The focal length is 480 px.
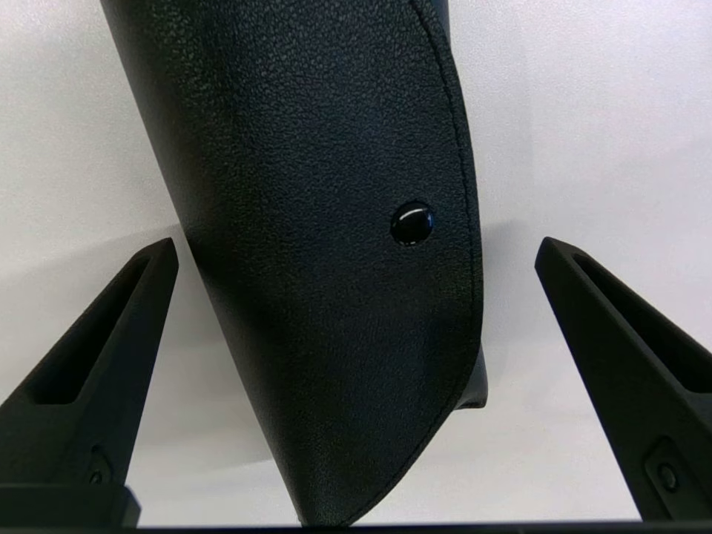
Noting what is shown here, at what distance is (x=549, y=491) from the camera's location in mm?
202

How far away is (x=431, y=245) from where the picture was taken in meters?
0.106

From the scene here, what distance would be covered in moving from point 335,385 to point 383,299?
25 mm

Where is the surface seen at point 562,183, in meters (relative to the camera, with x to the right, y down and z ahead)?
(0.060, -0.025, 0.144)

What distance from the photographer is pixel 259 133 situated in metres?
0.090

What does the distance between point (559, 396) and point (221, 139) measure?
153mm

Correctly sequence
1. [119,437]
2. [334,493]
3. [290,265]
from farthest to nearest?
[334,493], [290,265], [119,437]

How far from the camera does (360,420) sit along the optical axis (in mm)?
121

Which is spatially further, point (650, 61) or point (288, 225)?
point (650, 61)

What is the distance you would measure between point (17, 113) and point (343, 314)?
9.6 centimetres

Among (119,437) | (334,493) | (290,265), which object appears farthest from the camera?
(334,493)

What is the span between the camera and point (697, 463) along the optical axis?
0.073 m

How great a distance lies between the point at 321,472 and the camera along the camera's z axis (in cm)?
12.8

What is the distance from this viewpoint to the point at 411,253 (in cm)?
10.6

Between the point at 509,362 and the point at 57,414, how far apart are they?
0.142 metres

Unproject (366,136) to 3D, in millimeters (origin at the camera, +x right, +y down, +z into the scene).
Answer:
(2, -26, 95)

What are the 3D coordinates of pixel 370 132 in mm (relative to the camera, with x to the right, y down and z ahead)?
(3, -26, 95)

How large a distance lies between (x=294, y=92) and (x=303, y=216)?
0.024 metres

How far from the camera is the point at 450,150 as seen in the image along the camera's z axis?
0.328 ft

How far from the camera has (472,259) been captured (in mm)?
111

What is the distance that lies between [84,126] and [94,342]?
6.3 centimetres

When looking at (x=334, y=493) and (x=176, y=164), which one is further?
(x=334, y=493)

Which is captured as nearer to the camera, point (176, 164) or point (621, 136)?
point (176, 164)
